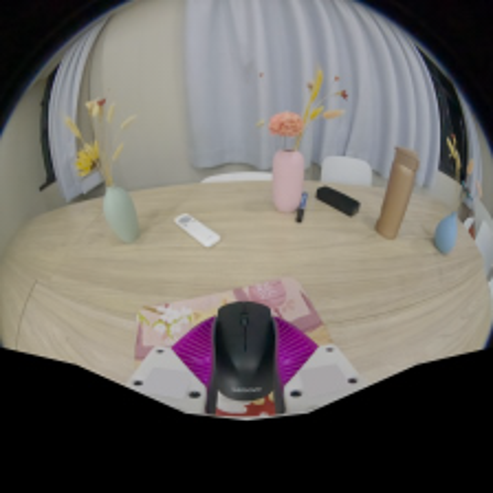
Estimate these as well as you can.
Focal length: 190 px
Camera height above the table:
9.3 inches.
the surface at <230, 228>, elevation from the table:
0.0 inches.
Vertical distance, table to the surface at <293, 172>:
4.2 inches.
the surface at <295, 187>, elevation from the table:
2.8 inches.
